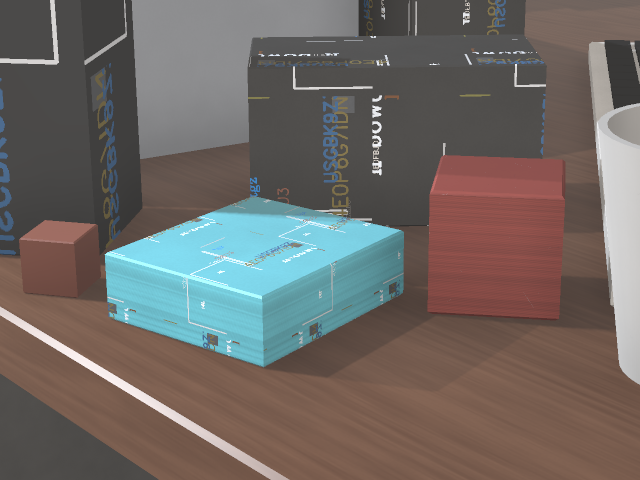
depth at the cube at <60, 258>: 555 millimeters.
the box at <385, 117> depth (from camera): 619 millimeters.
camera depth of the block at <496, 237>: 526 millimeters.
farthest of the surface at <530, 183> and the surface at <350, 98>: The surface at <350, 98>.
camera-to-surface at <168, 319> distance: 519 millimeters.
